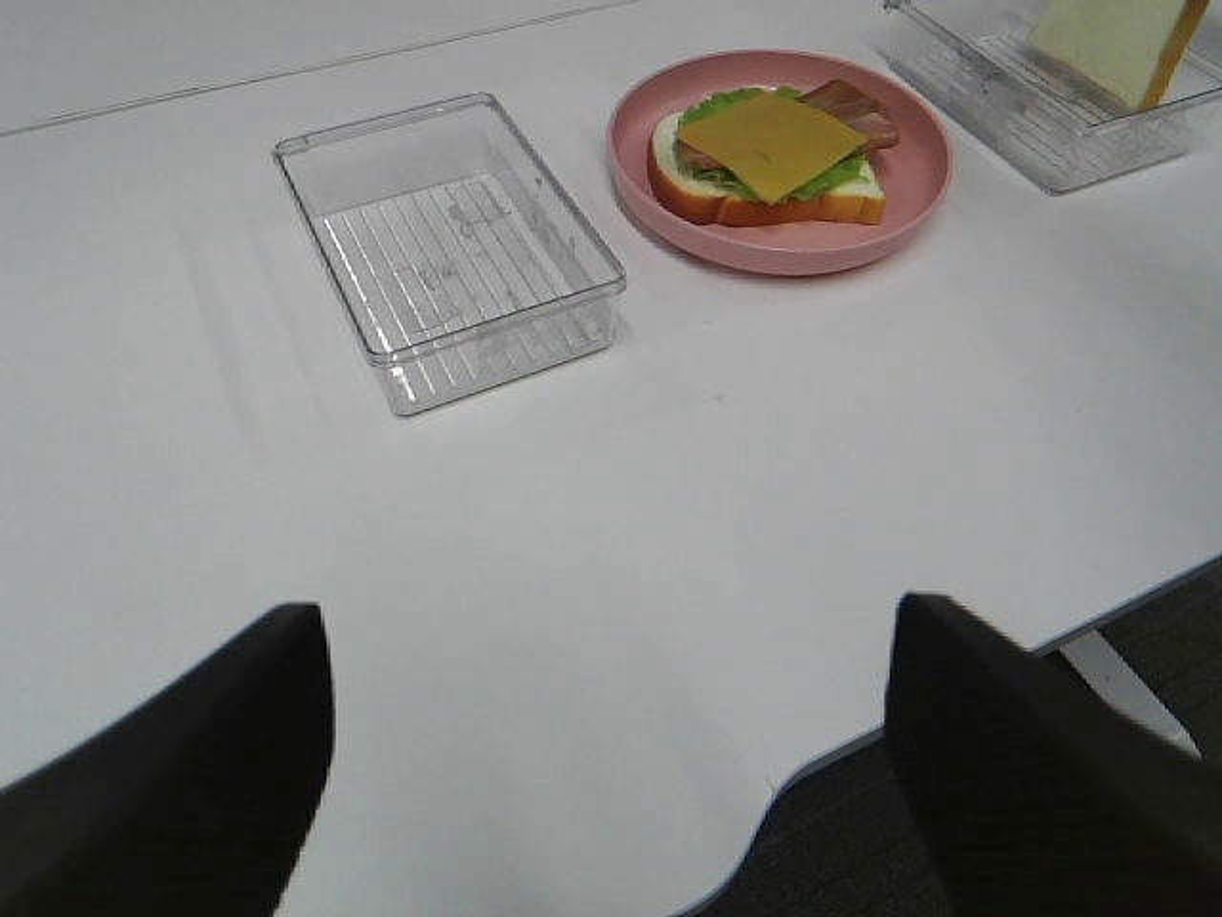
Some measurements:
**Question:** Is the sandwich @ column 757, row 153 wider than a width of 300 mm?
1: Yes 2: No
**Answer:** 2

**Question:** what move in the camera's directions, left/right, up/down and forward/back, gets the plate @ column 913, row 170 to where the sandwich @ column 757, row 153 is?
1: left by 101 mm, up by 4 mm, back by 27 mm 2: right by 101 mm, up by 4 mm, back by 27 mm
**Answer:** 1

